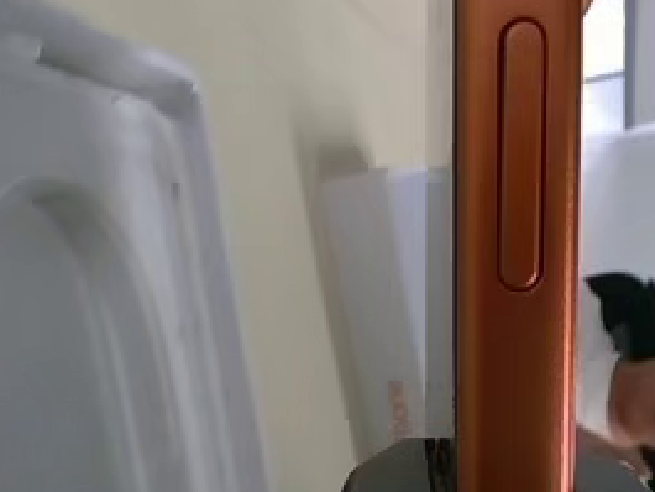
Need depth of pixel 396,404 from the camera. Approx. 39.2 centimetres.
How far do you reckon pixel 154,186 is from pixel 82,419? Approx. 6.8 centimetres.
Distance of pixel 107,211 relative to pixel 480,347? Approx. 15.1 centimetres.
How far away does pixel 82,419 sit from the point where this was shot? Approx. 18.1 centimetres.
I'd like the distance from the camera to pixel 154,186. Approx. 23.2 centimetres.
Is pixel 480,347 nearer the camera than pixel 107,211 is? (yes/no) Yes.
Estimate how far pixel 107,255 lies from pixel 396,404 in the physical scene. Approx. 21.1 centimetres.
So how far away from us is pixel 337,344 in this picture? Approx. 36.3 centimetres.
